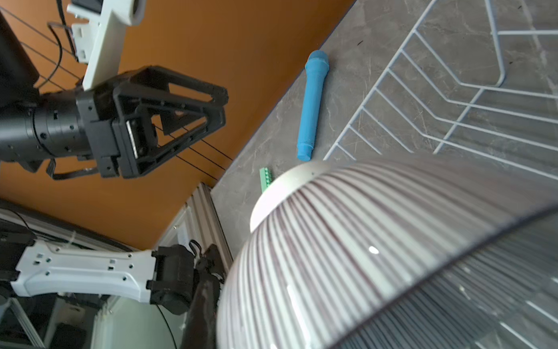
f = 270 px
the depth at point (503, 89)?
Answer: 35.7 centimetres from the camera.
From this vantage point, how far off is point (538, 162)?
Answer: 31.6 centimetres or so.
What's the z-distance of point (360, 5) from the camera?
Answer: The camera is 59.9 centimetres from point (360, 5).
